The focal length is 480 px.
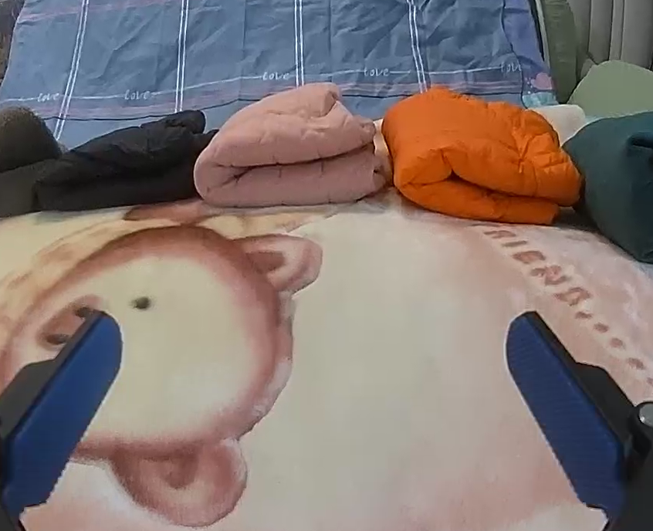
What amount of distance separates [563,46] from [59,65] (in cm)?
146.3

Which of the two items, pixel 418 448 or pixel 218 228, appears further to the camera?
pixel 218 228

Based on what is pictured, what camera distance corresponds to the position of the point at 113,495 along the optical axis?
249 millimetres

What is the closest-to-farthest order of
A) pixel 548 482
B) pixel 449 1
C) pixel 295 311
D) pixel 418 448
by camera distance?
pixel 548 482, pixel 418 448, pixel 295 311, pixel 449 1

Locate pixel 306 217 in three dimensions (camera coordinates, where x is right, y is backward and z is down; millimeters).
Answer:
(-22, -518, -53)

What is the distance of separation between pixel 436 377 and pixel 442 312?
0.229 ft

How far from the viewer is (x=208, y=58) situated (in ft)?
3.572

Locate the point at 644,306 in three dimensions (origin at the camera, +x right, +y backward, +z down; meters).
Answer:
(0.267, -0.335, 0.047)

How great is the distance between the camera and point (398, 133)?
583 mm

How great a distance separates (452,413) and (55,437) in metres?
0.260

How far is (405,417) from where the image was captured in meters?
0.298

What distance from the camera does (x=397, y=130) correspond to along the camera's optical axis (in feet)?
1.958

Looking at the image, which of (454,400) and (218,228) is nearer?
(454,400)

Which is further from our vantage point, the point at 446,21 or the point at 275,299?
the point at 446,21

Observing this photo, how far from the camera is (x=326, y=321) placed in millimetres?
383

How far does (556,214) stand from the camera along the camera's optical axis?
1.646 ft

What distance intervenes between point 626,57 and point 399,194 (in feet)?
3.521

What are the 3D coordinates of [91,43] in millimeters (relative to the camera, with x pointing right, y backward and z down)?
(-640, -1058, -574)

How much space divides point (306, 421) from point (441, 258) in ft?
0.699

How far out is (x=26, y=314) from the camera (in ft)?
1.256

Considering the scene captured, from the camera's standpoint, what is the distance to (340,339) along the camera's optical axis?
0.365 metres

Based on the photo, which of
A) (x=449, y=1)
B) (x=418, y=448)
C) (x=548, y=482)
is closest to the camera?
(x=548, y=482)

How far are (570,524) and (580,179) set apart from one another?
1.275 feet
